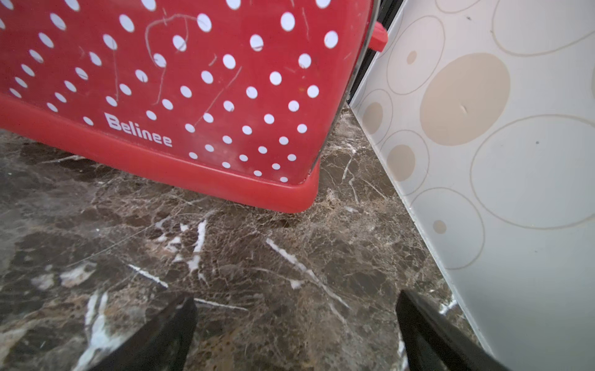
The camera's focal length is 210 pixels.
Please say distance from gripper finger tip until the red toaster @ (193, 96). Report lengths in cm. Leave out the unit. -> 11.9
